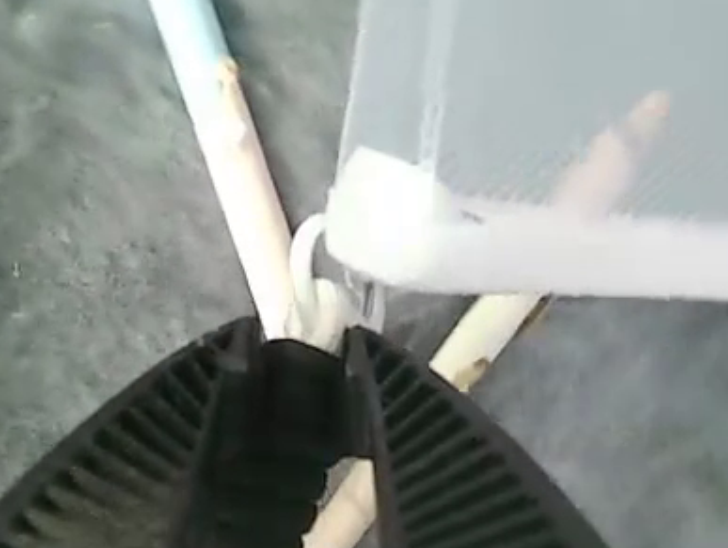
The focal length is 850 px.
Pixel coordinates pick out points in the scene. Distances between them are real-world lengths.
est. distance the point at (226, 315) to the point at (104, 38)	2.7 inches
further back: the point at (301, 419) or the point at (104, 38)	The point at (104, 38)
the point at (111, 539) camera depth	3.4 inches
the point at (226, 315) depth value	7.7 inches
